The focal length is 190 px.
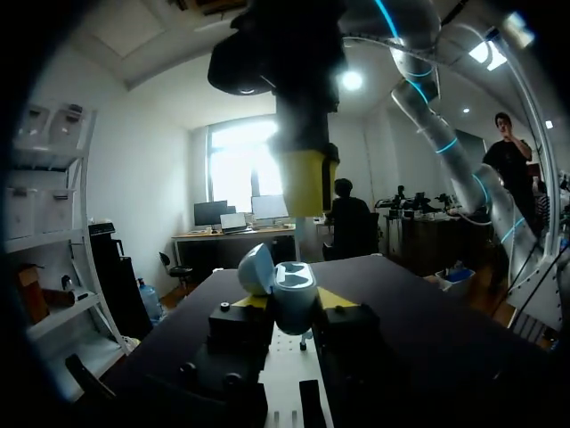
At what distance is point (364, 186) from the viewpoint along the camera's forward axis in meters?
2.85

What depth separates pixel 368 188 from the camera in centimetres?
285.1

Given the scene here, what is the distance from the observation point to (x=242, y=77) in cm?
11.3

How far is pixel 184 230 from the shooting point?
252.3cm

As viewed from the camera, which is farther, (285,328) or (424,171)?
(424,171)

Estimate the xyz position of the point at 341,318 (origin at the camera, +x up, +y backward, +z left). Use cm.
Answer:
(-4.2, -6.8, -2.0)

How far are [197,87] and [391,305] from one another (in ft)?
8.66

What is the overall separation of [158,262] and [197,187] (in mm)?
1446

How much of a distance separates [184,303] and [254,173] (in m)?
2.64

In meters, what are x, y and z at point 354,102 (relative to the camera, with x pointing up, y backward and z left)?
(1.785, -2.379, -0.931)

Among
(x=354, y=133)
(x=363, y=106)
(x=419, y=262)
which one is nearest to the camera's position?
(x=419, y=262)

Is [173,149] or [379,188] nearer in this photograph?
[173,149]

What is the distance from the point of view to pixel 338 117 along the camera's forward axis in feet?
9.04

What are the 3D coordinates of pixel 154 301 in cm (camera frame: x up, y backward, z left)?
(-76.8, -124.2, 127.6)

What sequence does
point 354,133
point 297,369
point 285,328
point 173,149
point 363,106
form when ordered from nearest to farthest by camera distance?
point 285,328 → point 297,369 → point 173,149 → point 363,106 → point 354,133

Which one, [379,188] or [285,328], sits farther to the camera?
[379,188]

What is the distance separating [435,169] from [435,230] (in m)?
1.57

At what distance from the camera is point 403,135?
2290 mm

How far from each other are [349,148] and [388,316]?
114.79 inches

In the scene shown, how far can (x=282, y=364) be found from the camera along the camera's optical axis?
0.696 feet

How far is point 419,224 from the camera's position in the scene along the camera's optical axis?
5.146 ft

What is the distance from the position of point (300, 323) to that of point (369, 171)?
3.11 metres

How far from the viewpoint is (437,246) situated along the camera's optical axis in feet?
4.25
